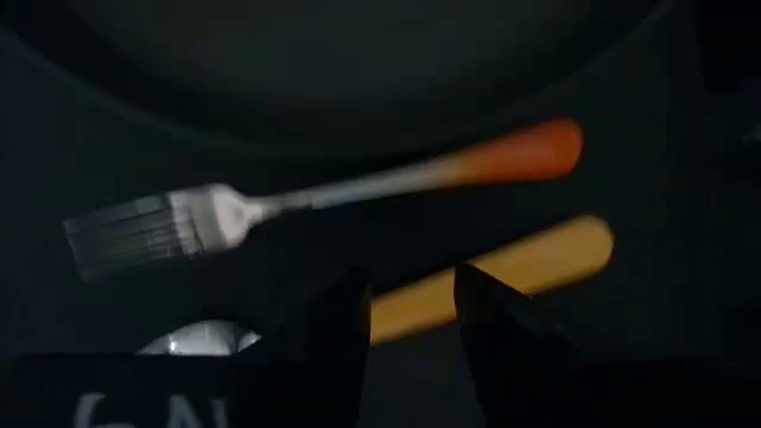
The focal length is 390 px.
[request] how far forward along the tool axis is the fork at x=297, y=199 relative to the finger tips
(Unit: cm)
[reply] Looks like 5.0 cm.
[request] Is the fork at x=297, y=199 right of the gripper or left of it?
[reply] Left, judging by the image.
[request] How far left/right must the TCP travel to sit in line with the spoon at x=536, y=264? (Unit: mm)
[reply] Maybe 54 mm right.
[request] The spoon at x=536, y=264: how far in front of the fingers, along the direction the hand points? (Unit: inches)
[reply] About 1.9 in, forward only.
